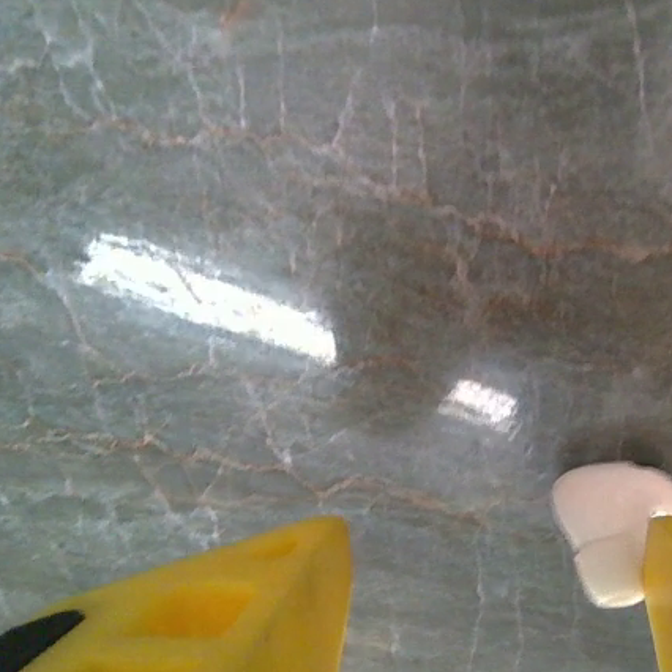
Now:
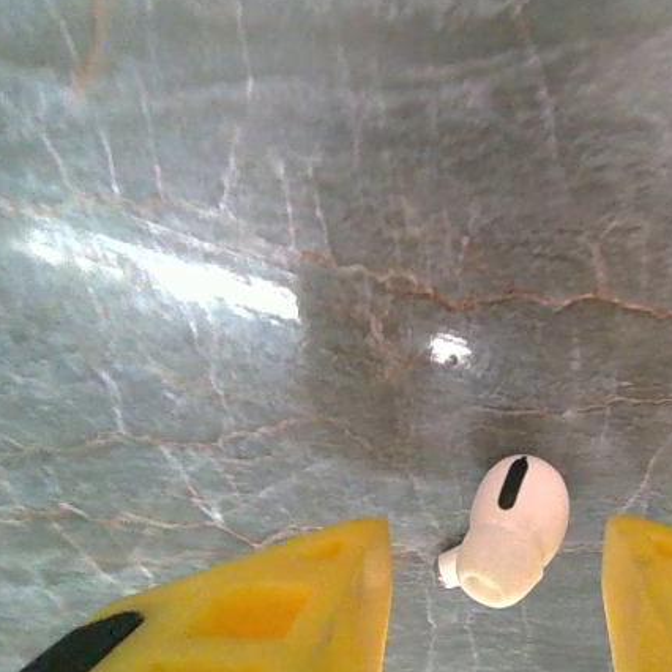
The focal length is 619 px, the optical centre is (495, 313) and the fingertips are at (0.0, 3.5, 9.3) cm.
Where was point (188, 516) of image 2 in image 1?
[261, 458]
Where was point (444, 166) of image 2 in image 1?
[540, 114]
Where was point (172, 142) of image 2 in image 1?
[299, 82]
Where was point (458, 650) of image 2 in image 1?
[504, 629]
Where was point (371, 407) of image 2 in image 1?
[447, 353]
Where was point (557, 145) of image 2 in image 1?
[646, 99]
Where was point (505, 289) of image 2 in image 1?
[586, 238]
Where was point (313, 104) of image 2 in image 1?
[427, 51]
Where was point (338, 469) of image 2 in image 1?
[408, 416]
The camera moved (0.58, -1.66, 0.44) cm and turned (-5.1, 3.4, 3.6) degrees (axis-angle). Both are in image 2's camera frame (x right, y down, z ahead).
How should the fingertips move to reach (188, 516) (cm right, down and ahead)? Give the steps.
In image 1: (261, 458)
Lens distortion: small
Corrected for the turn = (261, 458) rotated by (5.1, -3.4, -3.6) degrees = (231, 419)
Parallax in y = 419 − 516 = -97 px
Pixels from centre = 419 − 313 = 106 px
Depth = (focal length × move down − pixels from centre × move ahead) ÷ parallax = (619 × (-1.66) − 106 × 0.44) ÷ (-97) = (-1027.54 − 46.64) ÷ (-97) = -1074.18 ÷ (-97) = 11.1 cm
Right of the camera = (x − centre x) × depth ÷ focal length = (188 − 495) × 11.1 ÷ 619 = -5.5 cm
Down from the camera = (y − centre y) × depth ÷ focal length = (516 − 313) × 11.1 ÷ 619 = 3.6 cm
From the fingertips = (right, down, depth) − fingertips = (-5.5, 3.6, 11.1) − (0.0, 3.5, 9.3) = (-5.5, 0.1, 1.8) cm
If I closed now, would that point be between the fingertips? no
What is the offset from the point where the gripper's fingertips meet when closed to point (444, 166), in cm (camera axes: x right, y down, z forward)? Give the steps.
In image 1: (540, 114)
Lens distortion: small
Corrected for the turn = (540, 114) rotated by (5.1, -3.4, -3.6) degrees = (489, 50)
Parallax in y = 50 − 166 = -116 px
Pixels from centre = 50 − 313 = -263 px
Depth = (focal length × move down − pixels from centre × move ahead) ÷ parallax = (619 × (-1.66) − (-263) × 0.44) ÷ (-116) = (-1027.54 − (-115.72)) ÷ (-116) = -911.82 ÷ (-116) = 7.9 cm
Right of the camera = (x − centre x) × depth ÷ focal length = (444 − 495) × 7.9 ÷ 619 = -0.7 cm
Down from the camera = (y − centre y) × depth ÷ focal length = (166 − 313) × 7.9 ÷ 619 = -1.9 cm
From the fingertips = (right, down, depth) − fingertips = (-0.7, -1.9, 7.9) − (0.0, 3.5, 9.3) = (-0.7, -5.4, -1.4) cm
If I closed now, would that point be between the fingertips? no
